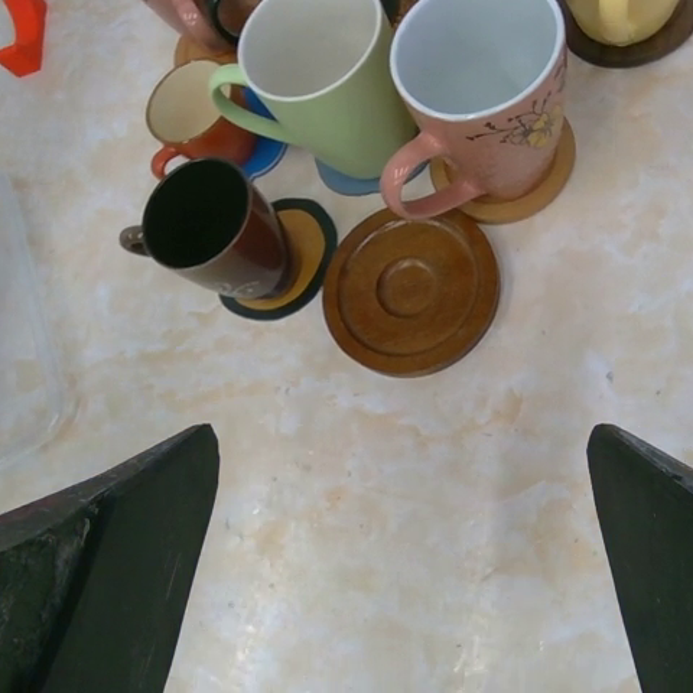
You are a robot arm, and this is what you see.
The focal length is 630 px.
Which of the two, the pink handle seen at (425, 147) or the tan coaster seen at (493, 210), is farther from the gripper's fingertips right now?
tan coaster
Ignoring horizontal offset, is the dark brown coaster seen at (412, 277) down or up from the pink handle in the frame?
down
